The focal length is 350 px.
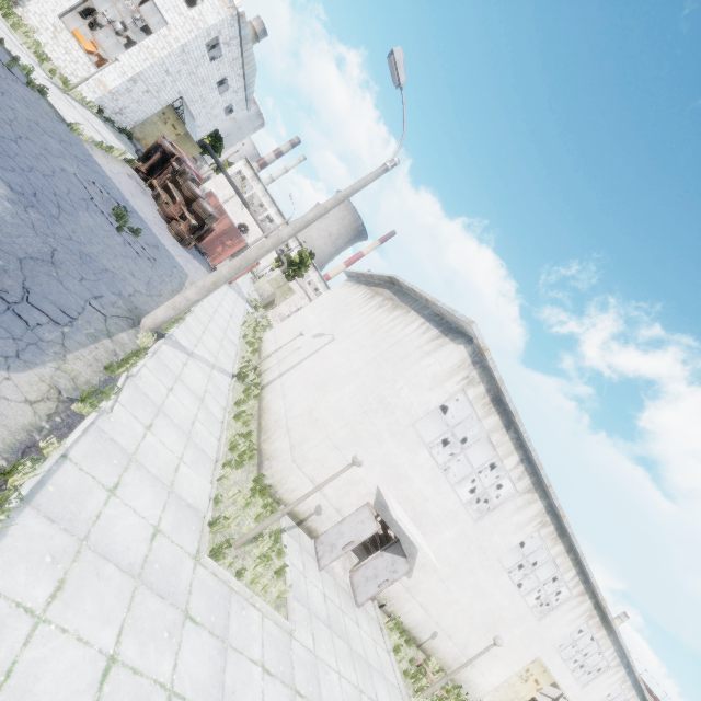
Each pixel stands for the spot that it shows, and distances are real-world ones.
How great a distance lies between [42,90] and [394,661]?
25764 mm

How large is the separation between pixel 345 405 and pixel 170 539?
638 centimetres

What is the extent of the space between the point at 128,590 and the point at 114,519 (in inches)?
41.4

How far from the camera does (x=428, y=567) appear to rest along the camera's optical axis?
1358 cm

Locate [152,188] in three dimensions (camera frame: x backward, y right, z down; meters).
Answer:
(-23.56, -13.29, -10.86)

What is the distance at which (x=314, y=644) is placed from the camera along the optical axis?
8203mm

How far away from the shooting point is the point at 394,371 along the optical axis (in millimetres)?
11664

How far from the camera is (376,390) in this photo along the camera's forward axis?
1135 cm

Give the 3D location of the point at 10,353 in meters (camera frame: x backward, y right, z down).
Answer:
(-5.55, -5.39, 0.04)

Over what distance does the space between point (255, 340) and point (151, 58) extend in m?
18.4

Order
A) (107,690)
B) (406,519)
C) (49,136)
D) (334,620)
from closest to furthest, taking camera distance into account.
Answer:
(107,690) < (334,620) < (406,519) < (49,136)

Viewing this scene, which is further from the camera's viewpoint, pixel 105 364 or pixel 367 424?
pixel 367 424

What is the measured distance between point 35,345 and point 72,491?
9.15 ft

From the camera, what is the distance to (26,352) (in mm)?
5855

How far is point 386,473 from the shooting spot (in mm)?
11680

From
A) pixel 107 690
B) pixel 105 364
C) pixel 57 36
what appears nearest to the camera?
pixel 107 690

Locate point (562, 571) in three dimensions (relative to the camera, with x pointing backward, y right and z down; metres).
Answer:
(-15.76, 9.53, 9.92)

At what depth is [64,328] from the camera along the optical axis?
23.2 ft

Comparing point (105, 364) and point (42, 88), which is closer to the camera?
point (105, 364)

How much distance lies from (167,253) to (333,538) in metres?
15.1

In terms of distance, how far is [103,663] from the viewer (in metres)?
4.09

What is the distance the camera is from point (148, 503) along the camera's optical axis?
6.23 metres

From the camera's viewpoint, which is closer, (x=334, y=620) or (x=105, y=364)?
(x=105, y=364)
